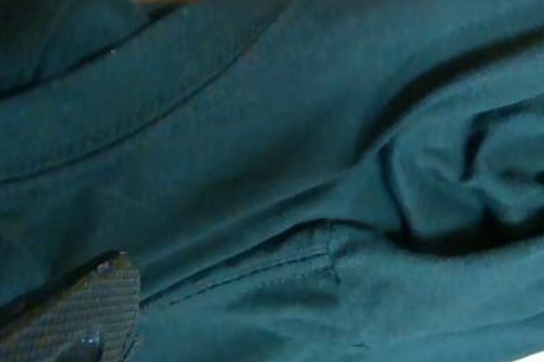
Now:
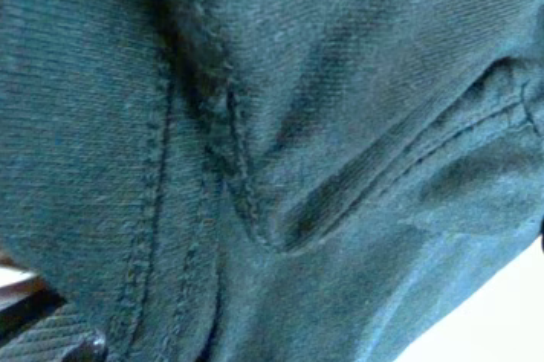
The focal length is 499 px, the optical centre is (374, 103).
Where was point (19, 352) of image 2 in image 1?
on the gripper
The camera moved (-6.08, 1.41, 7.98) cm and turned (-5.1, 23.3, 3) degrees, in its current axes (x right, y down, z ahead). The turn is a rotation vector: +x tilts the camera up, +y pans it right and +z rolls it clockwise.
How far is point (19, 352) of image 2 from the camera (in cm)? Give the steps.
Same point in image 1: it moves with the camera, so can't triangulate
Depth ~ 6.5 cm
